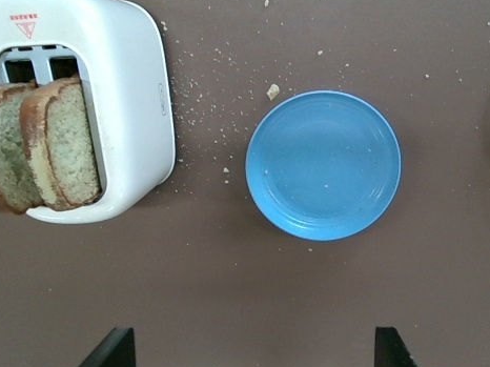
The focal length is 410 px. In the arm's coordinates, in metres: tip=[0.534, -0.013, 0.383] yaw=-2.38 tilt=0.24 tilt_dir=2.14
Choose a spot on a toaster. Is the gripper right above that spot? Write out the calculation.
Toaster: at (45, 33)
Spot straight below the gripper: (287, 137)
Gap right in the image ≈ -0.203 m
Gap up in the image ≈ 0.129 m
Image right, in the arm's axes = (cos(yaw), sin(yaw)) = (cos(-2.38), sin(-2.38)) = (-0.724, -0.690)
Image up, in the arm's axes = (-sin(yaw), cos(yaw)) = (0.690, -0.724)
Move = gap right × image right + gap up × image up = -0.203 × (-0.724, -0.690) + 0.129 × (0.690, -0.724) = (0.236, 0.047) m
Target = tip + move = (0.534, -0.013) + (0.236, 0.047) = (0.770, 0.034) m
Length of the move = √(0.236² + 0.047²) = 0.241 m
Lined up (within 0.02 m)? 0.241 ≥ 0.02, so no
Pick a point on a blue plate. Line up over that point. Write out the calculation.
Blue plate: at (324, 151)
Spot straight below the gripper: (287, 137)
Gap right in the image ≈ 0.049 m
Gap up in the image ≈ -0.020 m
Image right, in the arm's axes = (cos(yaw), sin(yaw)) = (cos(-2.38), sin(-2.38)) = (-0.724, -0.690)
Image up, in the arm's axes = (-sin(yaw), cos(yaw)) = (0.690, -0.724)
Move = gap right × image right + gap up × image up = 0.049 × (-0.724, -0.690) + (-0.020) × (0.690, -0.724) = (-0.049, -0.019) m
Target = tip + move = (0.534, -0.013) + (-0.049, -0.019) = (0.485, -0.032) m
Length of the move = √((-0.049)² + (-0.019)²) = 0.053 m
Lined up to begin with (within 0.02 m)? 0.053 ≥ 0.02, so no
